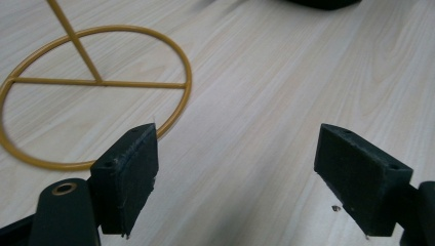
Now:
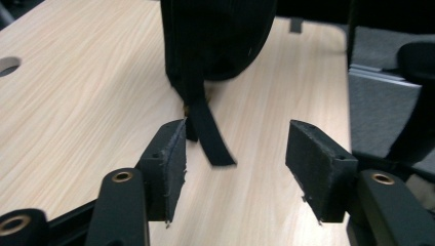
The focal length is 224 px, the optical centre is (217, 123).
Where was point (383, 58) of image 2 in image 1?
out of view
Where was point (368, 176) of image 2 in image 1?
on the gripper
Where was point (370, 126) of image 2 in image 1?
out of view
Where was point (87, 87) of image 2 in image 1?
out of view
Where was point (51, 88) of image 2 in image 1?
out of view
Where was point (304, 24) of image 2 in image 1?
out of view
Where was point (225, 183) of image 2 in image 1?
[320, 43]
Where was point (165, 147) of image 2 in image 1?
on the gripper
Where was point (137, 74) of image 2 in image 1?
out of view
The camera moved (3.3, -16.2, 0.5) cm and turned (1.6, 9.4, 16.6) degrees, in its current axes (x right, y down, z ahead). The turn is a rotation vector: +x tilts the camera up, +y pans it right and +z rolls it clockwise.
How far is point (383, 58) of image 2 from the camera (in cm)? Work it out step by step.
Match in image 1: out of view, so can't triangulate
Estimated depth ≈ 135.9 cm
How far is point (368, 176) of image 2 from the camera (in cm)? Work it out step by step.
Match in image 1: it moves with the camera, so can't triangulate
Estimated depth ≈ 6.6 cm
